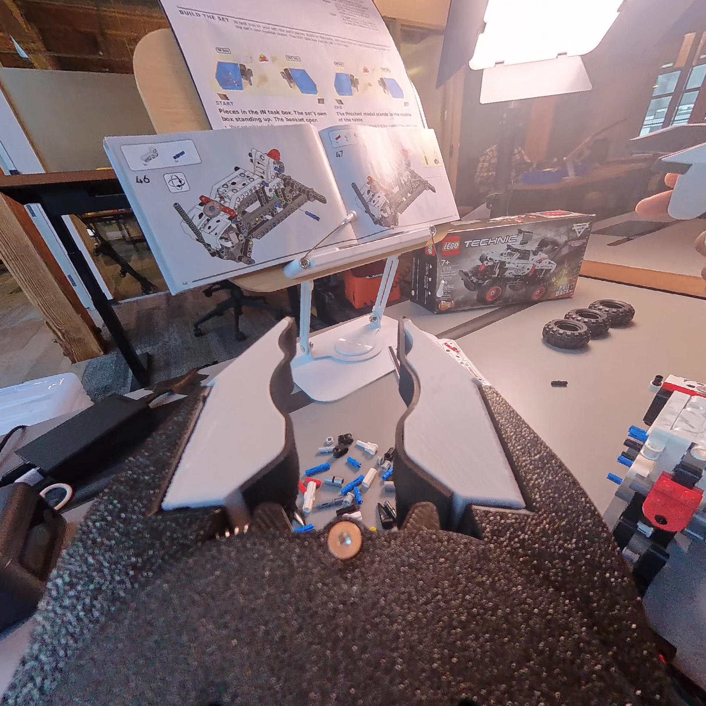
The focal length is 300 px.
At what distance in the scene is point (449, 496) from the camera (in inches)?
2.53

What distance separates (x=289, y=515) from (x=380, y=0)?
4.520 m

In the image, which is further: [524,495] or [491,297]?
[491,297]

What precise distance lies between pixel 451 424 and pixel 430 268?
19.15 inches

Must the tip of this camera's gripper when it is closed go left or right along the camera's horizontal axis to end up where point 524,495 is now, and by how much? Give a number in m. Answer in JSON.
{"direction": "right", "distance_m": 0.037}

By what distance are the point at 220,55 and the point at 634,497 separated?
49.1 cm

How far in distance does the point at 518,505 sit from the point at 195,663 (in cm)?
6.1

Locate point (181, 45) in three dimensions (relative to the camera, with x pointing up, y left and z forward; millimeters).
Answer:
(270, 151, 260)

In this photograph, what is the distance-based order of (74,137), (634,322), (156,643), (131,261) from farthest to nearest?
(131,261) → (74,137) → (634,322) → (156,643)

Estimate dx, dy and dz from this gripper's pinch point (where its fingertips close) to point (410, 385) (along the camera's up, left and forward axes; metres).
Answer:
(-0.026, -0.020, -0.049)

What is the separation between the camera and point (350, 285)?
2.377 m

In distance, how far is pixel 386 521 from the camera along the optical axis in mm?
225

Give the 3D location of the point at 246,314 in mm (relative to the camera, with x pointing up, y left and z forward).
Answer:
(319, 893, 2486)

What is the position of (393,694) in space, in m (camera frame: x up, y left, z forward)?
(-0.043, -0.005, 0.037)

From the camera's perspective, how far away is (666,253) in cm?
61.5

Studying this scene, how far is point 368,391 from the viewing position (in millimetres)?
374

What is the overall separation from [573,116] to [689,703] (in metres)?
1.020

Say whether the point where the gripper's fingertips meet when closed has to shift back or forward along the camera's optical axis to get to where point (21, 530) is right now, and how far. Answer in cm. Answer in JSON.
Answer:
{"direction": "forward", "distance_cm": 5.0}

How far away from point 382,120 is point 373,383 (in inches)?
13.00

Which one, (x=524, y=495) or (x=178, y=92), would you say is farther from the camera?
(x=178, y=92)

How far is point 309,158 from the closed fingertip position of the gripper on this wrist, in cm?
24.5

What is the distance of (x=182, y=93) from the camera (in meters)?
0.260

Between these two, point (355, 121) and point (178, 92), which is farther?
point (355, 121)

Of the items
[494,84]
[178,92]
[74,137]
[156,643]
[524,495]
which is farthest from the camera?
[74,137]

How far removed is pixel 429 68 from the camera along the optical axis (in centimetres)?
297.1

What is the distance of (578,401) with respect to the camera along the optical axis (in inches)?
12.81

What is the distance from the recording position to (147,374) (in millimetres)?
1789
